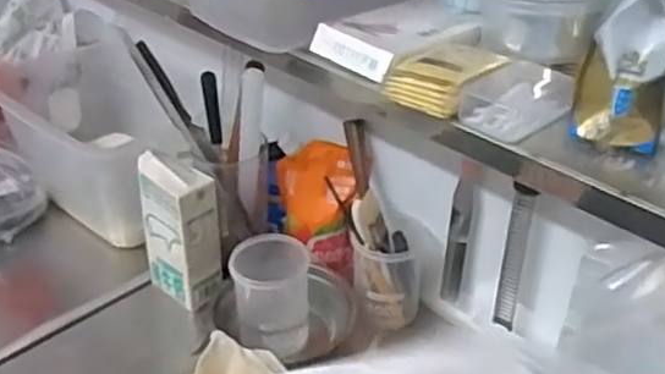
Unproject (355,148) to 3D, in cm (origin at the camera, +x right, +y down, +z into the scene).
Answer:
(3.1, -5.2, 101.9)

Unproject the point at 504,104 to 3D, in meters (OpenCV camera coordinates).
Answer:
(0.137, -0.065, 0.595)

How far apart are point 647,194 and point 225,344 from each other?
1.857ft

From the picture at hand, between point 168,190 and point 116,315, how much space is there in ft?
0.713

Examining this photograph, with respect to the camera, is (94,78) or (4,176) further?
(94,78)

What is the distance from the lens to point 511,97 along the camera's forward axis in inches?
23.68

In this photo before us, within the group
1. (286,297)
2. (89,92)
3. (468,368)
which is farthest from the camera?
(89,92)

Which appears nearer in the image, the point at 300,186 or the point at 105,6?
the point at 300,186

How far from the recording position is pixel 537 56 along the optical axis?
2.082ft

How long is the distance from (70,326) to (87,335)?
0.025m

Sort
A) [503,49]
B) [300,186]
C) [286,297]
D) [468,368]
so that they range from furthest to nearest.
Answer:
[300,186]
[286,297]
[503,49]
[468,368]

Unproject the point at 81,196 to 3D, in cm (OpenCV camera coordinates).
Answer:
(-35.6, 1.3, 110.3)

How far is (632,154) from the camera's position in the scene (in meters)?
0.550

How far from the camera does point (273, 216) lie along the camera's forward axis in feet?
3.685

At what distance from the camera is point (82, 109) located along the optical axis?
1.338 metres

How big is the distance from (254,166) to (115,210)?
8.39 inches

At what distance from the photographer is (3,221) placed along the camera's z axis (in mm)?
1151

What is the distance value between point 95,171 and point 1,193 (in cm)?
18.1

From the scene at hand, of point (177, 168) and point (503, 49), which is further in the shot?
point (177, 168)

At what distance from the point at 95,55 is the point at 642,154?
102.7cm

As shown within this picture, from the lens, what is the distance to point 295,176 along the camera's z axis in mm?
1068

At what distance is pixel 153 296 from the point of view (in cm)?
111.0

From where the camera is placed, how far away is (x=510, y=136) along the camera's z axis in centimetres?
57.5
